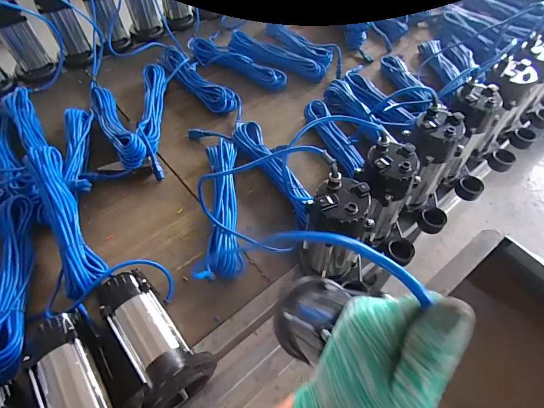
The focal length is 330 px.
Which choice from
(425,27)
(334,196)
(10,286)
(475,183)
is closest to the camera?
(334,196)

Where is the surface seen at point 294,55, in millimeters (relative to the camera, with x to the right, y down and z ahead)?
(76, -496, 1098)

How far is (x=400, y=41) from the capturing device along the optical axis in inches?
49.37

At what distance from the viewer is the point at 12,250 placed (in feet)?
2.232

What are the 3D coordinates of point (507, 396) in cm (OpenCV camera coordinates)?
(58.5, 47.8, 80.5)

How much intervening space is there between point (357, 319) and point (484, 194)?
2.146 meters

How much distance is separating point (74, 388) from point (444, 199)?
1.736 meters

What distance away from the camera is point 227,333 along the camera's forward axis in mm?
618

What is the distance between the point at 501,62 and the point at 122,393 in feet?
3.345

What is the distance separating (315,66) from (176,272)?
0.765 metres

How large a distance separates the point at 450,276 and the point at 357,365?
1.966ft

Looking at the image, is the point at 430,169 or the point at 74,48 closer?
the point at 430,169

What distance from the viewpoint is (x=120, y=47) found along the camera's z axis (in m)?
1.177

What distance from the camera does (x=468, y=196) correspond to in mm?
754

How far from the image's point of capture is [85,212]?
79.3 centimetres

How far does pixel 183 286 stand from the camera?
681 millimetres

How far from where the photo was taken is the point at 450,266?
70.1cm

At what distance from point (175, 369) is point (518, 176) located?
2.216 meters

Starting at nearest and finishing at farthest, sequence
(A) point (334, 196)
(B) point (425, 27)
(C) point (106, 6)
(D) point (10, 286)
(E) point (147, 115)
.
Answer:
(A) point (334, 196) → (D) point (10, 286) → (E) point (147, 115) → (C) point (106, 6) → (B) point (425, 27)

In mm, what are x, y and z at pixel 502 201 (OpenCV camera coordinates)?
(1360, -17, 1914)

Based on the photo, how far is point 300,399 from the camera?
22.1cm

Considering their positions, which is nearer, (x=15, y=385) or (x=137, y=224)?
(x=15, y=385)

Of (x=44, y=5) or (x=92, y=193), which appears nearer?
(x=92, y=193)
